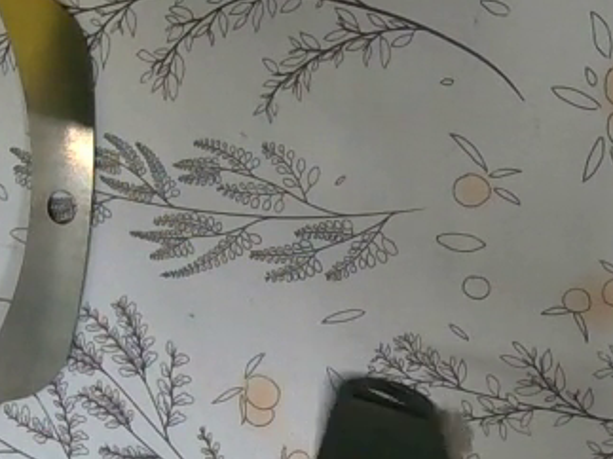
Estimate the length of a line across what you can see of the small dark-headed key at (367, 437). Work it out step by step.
Real size: about 3.2 cm
Endpoints: (321, 435), (448, 441)
Size in the image = sqrt((448 - 321)^2 + (441 - 435)^2) = 127 px
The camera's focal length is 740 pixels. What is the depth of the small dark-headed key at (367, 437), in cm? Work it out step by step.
Distance from the camera = focal length * real size / size in the image = 740 * 3.2 / 127 = 18.6 cm
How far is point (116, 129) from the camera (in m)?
0.19
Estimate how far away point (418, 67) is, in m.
0.17
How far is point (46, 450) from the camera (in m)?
0.20
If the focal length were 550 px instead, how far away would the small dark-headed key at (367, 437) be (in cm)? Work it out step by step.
Distance from the camera = focal length * real size / size in the image = 550 * 3.2 / 127 = 13.9 cm
